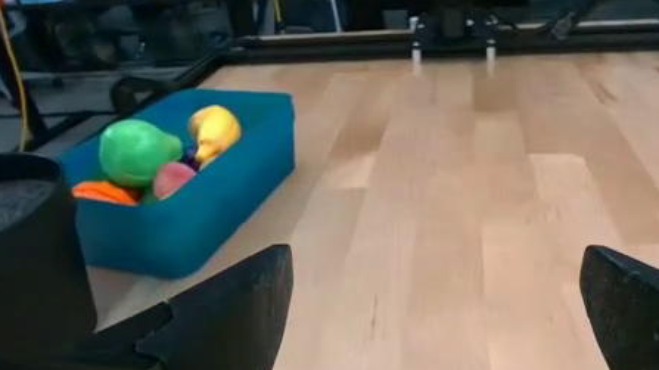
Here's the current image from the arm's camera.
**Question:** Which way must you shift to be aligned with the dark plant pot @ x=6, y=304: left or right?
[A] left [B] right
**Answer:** A

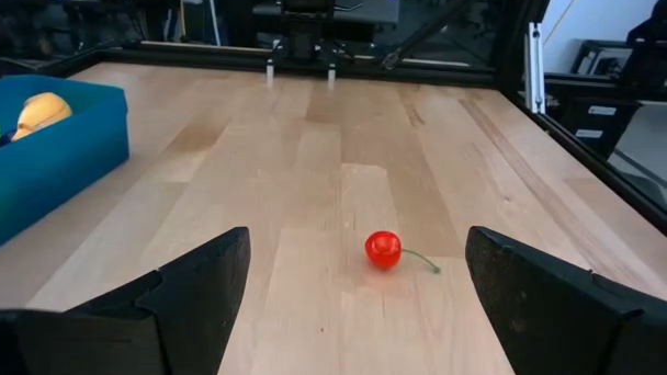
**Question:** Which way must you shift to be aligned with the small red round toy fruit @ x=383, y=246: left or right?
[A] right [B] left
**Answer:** A

